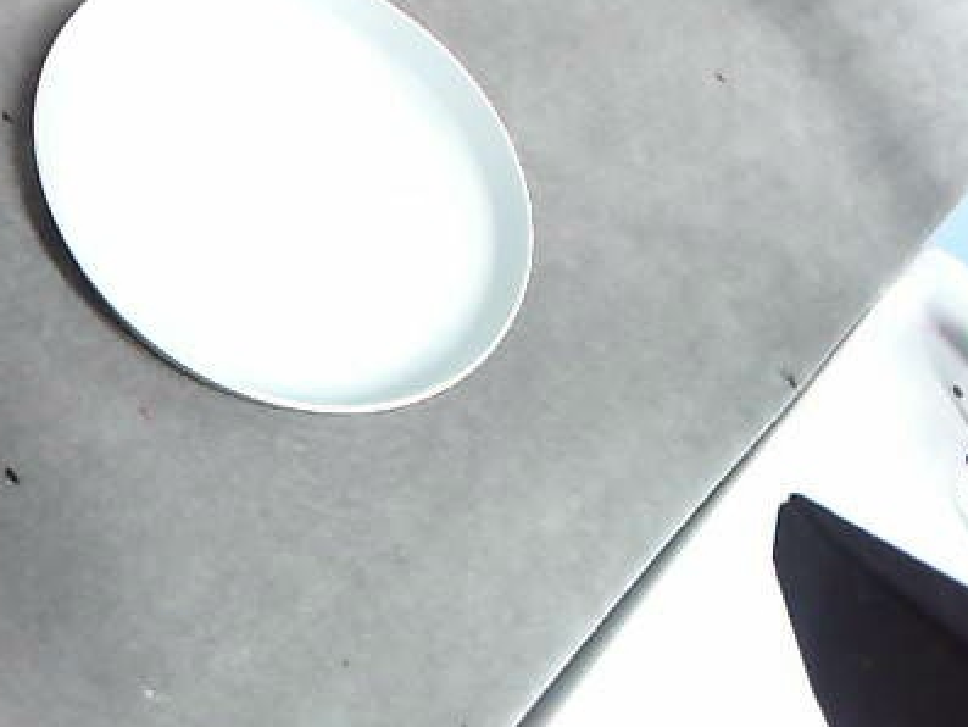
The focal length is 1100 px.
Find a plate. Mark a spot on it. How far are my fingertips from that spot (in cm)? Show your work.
Where the fingertips would meet: at (378, 530), depth ≈ 12.3 cm
Plate: at (284, 184), depth ≈ 40.4 cm
Ahead = object depth - fingertip depth = 40.4 - 12.3 = 28.1 cm
Right of the fingertips ≈ -3.2 cm
Down from the fingertips ≈ -5.9 cm
Straight-line distance = sqrt(ahead^2 + right^2 + down^2) = sqrt(28.1^2 + (-3.2)^2 + (-5.9)^2) = 28.9 cm
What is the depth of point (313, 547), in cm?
34.9
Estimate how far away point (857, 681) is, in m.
0.104
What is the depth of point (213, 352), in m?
0.359
